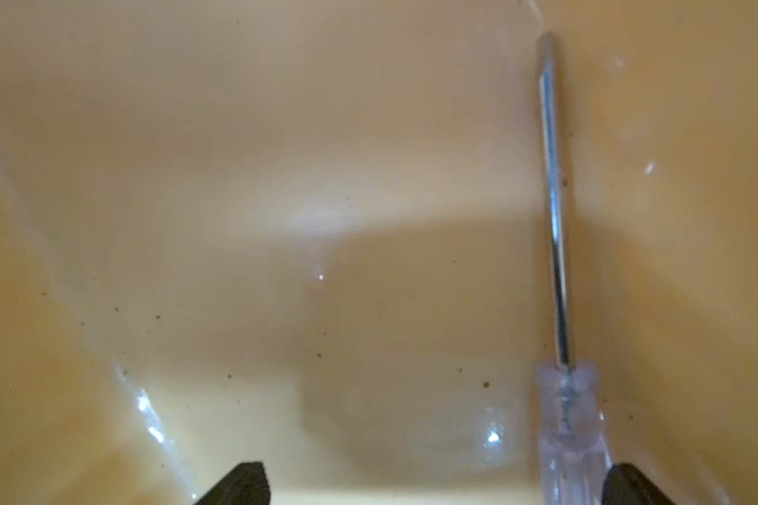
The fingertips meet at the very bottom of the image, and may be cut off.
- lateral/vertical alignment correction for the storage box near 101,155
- 0.08 meters left and 0.07 meters up
